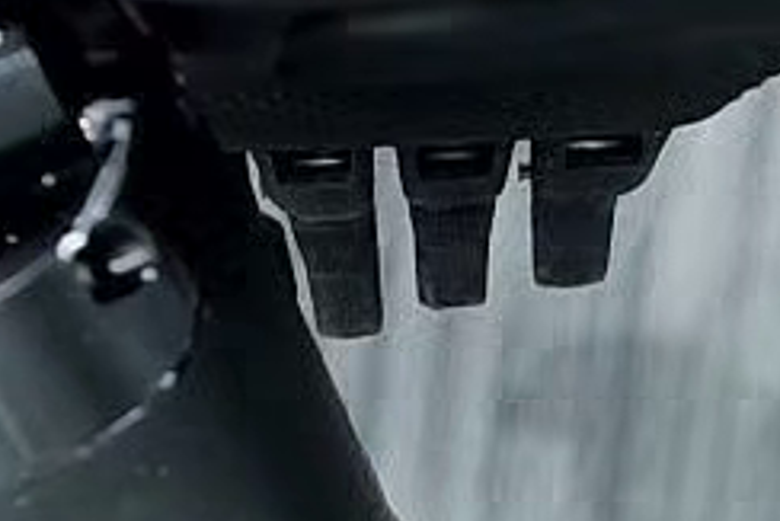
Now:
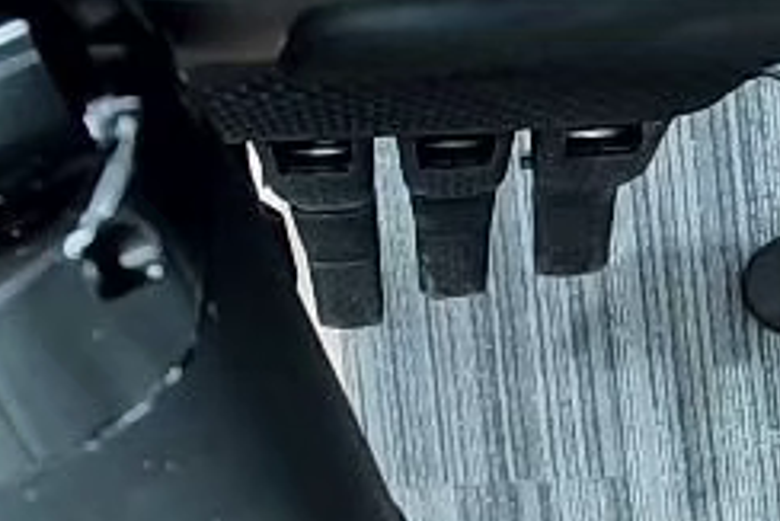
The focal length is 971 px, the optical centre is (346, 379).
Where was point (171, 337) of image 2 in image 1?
on the gripper
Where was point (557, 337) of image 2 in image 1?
hidden
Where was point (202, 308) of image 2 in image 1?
on the gripper
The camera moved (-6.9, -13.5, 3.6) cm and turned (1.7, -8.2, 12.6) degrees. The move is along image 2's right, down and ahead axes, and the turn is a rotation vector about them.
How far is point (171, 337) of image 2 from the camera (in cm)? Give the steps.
Match in image 1: it moves with the camera, so can't triangulate
Estimated depth: about 6.5 cm
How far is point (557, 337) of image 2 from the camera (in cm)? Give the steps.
Match in image 1: hidden, so can't triangulate
Estimated depth: about 64.7 cm
